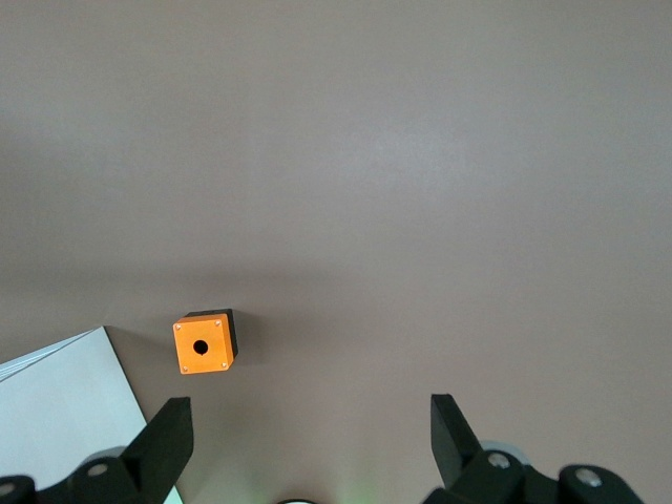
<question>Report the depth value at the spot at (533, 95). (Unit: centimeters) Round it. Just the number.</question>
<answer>60</answer>
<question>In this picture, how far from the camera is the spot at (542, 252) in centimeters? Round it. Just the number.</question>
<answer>63</answer>
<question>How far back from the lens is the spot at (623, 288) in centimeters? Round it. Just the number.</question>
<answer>64</answer>
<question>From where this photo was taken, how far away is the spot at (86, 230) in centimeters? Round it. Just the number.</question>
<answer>63</answer>
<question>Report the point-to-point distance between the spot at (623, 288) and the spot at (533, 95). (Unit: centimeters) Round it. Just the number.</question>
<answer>33</answer>
